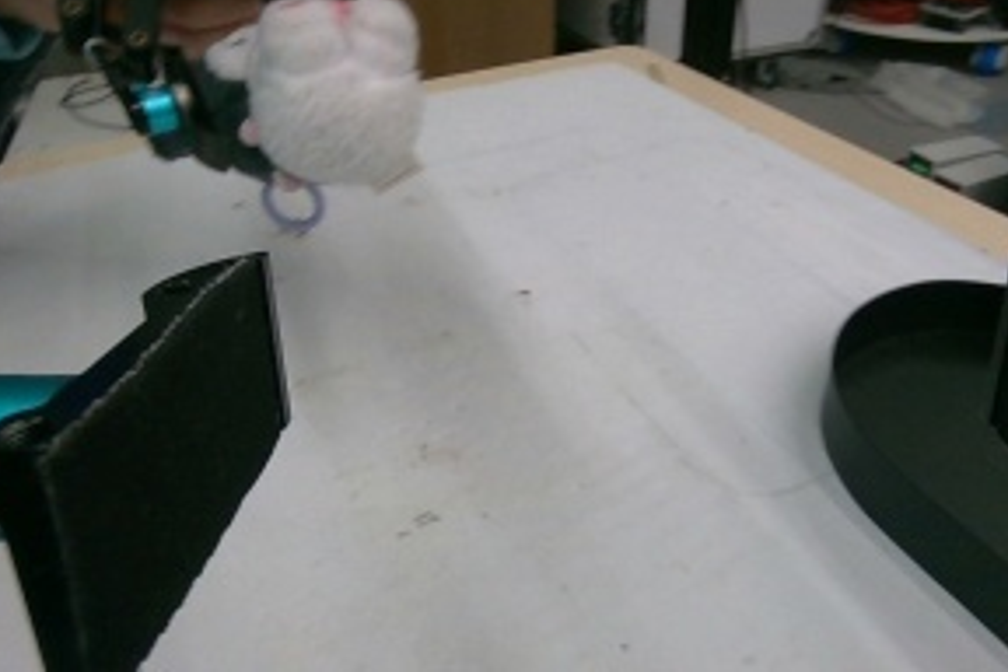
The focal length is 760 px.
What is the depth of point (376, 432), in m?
0.312
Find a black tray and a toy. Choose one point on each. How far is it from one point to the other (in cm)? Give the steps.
Black tray: at (929, 446), depth: about 30.2 cm
Toy: at (334, 92), depth: about 20.7 cm
Offset in the image plane: about 24.2 cm
Depth offset = 30.2 - 20.7 = 9.5 cm
Total distance = sqrt(offset in the image plane^2 + depth offset^2) = sqrt(24.2^2 + 9.5^2) = 26.0 cm
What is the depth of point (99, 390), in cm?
6.2
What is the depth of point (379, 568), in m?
0.259
